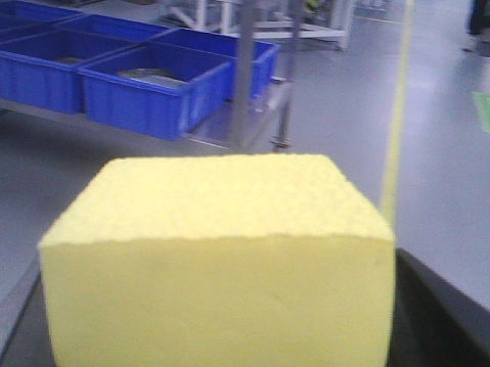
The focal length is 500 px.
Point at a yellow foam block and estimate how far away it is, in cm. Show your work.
Position in the image: (221, 277)
Edge pixels: (42, 281), (394, 281)
Apparent size = 394 - 42 = 352 px
Real size ≈ 5.5 cm
Depth = focal length × real size / apparent size = 500 × 5.5 / 352 = 7.8 cm
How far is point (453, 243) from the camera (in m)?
1.830
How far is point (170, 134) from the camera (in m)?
1.558
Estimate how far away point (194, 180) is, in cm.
9.5
